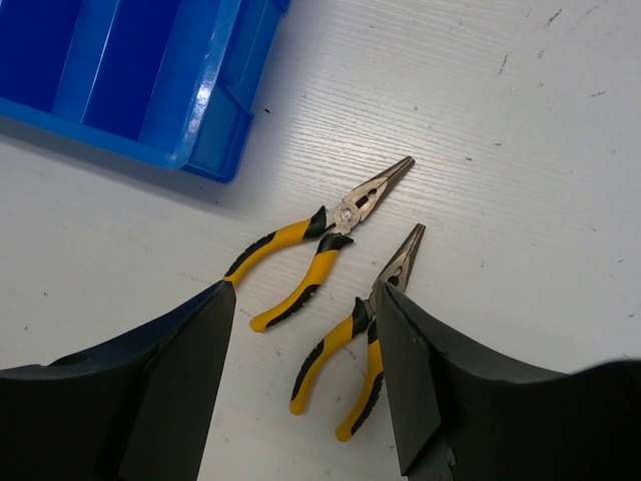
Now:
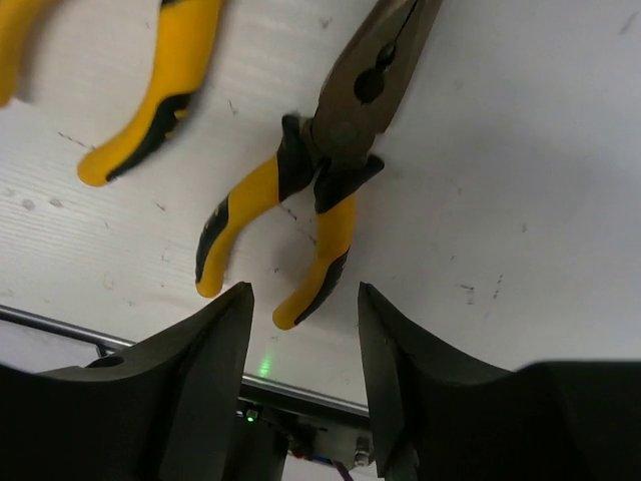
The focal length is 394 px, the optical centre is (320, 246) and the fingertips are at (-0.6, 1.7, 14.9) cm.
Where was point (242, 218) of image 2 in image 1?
[331, 348]
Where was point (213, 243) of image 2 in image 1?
[311, 366]
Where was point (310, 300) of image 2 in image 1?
[363, 408]
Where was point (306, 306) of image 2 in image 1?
[360, 413]
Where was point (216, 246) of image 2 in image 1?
[313, 368]
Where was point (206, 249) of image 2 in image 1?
[306, 370]
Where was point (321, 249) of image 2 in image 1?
[369, 369]
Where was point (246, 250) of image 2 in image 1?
[322, 384]
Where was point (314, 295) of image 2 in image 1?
[365, 402]
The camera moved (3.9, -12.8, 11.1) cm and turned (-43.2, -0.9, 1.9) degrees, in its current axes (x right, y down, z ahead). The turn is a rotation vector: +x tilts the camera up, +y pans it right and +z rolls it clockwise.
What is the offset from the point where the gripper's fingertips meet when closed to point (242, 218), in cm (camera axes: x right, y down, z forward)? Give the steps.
In image 1: (331, 348)
Lens distortion: small
With the camera's turn undone = (331, 348) rotated by (43.2, 0.9, -1.9) degrees = (337, 30)
Disparity in y = 30 - 218 = -188 px
Pixels from centre = 30 - 246 = -216 px
Depth = (focal length * move down - pixels from centre * move ahead) / disparity = (394 * (-12.8) - (-216) * 11.1) / (-188) = (-5043.2 - (-2397.6)) / (-188) = -2645.6 / (-188) = 14.1 cm
Right of the camera = (x - centre x) * depth / focal length = (242 - 320) * 14.1 / 394 = -2.8 cm
Down from the camera = (y - centre y) * depth / focal length = (218 - 246) * 14.1 / 394 = -1.0 cm
From the fingertips = (right, down, depth) - fingertips = (-2.8, -1.0, 14.1) - (-0.6, 1.7, 14.9) = (-2.2, -2.7, -0.8) cm
Would closing now pinch that exact spot? no
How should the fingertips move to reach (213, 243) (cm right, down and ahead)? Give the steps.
In image 1: (311, 366)
Lens distortion: small
With the camera's turn undone = (311, 366) rotated by (43.2, 0.9, -1.9) degrees = (316, 52)
Disparity in y = 52 - 243 = -191 px
Pixels from centre = 52 - 246 = -194 px
Depth = (focal length * move down - pixels from centre * move ahead) / disparity = (394 * (-12.8) - (-194) * 11.1) / (-191) = (-5043.2 - (-2153.4)) / (-191) = -2889.8 / (-191) = 15.1 cm
Right of the camera = (x - centre x) * depth / focal length = (213 - 320) * 15.1 / 394 = -4.1 cm
Down from the camera = (y - centre y) * depth / focal length = (243 - 246) * 15.1 / 394 = -0.1 cm
From the fingertips = (right, down, depth) - fingertips = (-4.1, -0.1, 15.1) - (-0.6, 1.7, 14.9) = (-3.5, -1.8, 0.2) cm
Would closing now pinch that exact spot? maybe
